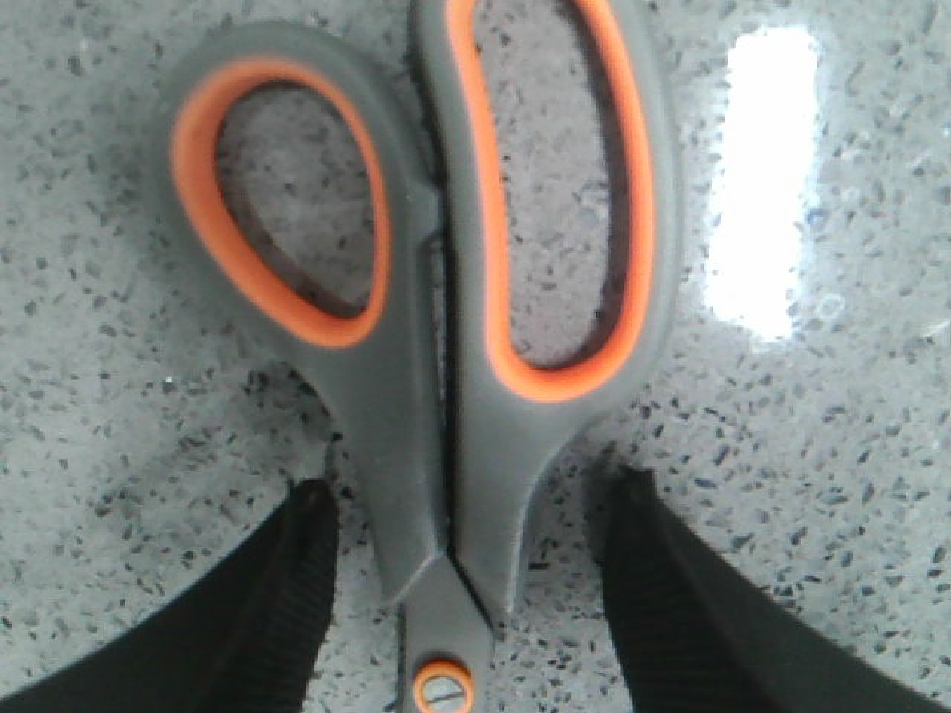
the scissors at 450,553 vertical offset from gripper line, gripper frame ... 6 mm down
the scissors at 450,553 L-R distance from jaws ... 4 mm left
